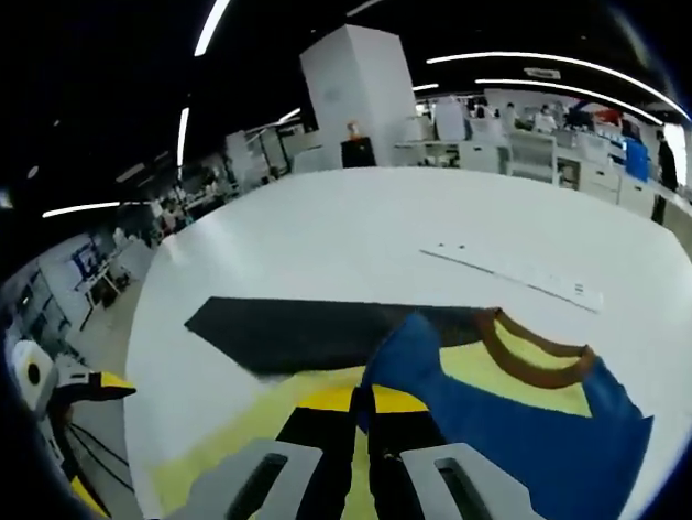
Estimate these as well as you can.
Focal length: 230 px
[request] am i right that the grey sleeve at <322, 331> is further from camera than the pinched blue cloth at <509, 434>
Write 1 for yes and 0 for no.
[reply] 1
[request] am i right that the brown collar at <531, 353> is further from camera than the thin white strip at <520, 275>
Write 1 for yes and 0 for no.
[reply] 0
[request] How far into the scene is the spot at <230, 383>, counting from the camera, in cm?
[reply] About 22.4 cm.
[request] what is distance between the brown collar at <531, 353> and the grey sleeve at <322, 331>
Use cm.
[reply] I'd say 23.0 cm.
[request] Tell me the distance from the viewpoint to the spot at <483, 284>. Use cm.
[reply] About 26.3 cm from the camera.
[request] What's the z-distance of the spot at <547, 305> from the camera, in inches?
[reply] About 7.8 in from the camera.
